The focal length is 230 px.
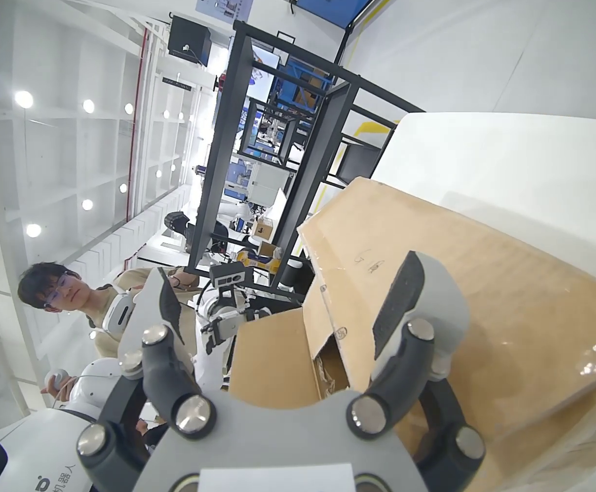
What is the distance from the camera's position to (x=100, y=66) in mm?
3376

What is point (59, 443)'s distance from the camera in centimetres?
35.0

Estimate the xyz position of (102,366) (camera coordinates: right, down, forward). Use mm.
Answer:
(-437, 271, 506)

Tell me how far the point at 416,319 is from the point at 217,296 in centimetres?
42.6

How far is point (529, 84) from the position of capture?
89.3 cm

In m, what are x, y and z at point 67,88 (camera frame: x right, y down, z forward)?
(-3.324, -2.251, 3.012)

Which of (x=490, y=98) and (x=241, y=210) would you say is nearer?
(x=490, y=98)

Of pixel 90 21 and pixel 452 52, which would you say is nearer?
pixel 452 52

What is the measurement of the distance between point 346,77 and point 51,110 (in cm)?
440.8

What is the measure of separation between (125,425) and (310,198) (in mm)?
774

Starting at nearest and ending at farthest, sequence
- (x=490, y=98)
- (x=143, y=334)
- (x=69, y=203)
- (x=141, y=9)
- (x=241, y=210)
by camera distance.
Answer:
(x=143, y=334), (x=490, y=98), (x=241, y=210), (x=141, y=9), (x=69, y=203)

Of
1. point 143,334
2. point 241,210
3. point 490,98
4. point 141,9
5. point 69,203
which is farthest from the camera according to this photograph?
point 69,203

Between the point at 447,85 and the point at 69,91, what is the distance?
474.1 cm

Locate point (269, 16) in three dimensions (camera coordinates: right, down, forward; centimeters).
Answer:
(-42.1, -332.7, 319.3)

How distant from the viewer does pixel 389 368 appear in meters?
0.068

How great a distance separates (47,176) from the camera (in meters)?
3.186

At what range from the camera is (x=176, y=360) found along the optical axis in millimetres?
72

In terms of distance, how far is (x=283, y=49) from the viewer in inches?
24.47

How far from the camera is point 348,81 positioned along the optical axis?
2.215 feet

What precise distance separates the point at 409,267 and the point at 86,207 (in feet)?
18.374

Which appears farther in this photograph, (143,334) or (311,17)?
(311,17)

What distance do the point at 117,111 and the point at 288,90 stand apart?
11.322 feet

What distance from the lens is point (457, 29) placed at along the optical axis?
4.494ft
